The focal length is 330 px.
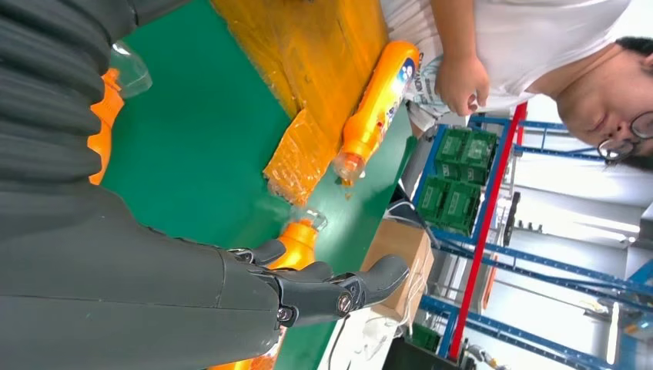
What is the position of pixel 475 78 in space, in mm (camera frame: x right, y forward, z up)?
(292, 640, 215)

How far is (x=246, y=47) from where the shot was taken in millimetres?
397

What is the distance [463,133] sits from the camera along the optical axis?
2881 millimetres

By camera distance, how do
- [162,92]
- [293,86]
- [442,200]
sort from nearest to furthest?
[162,92]
[293,86]
[442,200]

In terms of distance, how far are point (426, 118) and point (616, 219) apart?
5780 mm

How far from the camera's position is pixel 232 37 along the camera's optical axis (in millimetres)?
381

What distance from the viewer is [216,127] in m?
0.388

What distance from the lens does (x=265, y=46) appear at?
41.9 cm

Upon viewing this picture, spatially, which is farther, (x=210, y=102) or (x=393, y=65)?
(x=393, y=65)

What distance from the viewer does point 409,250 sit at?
2.684 feet

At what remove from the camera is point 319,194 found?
59.8cm

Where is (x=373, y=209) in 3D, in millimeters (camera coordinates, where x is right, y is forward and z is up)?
(119, 805, -49)

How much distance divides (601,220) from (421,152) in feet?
12.636

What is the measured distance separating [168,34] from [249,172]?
186 mm

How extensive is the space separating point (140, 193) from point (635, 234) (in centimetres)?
650.6

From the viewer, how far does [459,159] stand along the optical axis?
2762 mm

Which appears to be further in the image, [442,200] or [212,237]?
[442,200]

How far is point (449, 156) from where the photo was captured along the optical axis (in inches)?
110.68

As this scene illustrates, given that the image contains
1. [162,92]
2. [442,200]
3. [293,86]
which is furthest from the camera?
[442,200]

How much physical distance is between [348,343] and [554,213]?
5614 millimetres

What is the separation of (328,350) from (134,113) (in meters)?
0.654

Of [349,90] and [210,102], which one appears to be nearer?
[210,102]

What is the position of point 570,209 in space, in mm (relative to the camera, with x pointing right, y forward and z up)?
(3815, 5107, -316)
